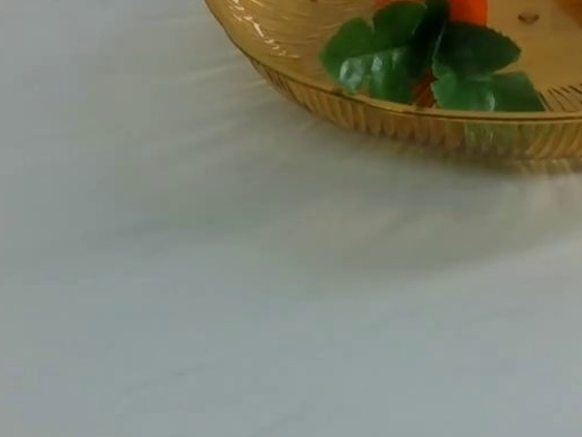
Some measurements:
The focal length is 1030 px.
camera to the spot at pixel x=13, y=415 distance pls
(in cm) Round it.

29cm

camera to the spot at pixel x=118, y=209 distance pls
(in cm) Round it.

36cm

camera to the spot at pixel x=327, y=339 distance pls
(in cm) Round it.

30cm

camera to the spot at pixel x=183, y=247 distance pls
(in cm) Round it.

34cm

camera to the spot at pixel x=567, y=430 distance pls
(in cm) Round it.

27cm

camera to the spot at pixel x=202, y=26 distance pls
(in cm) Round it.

46cm

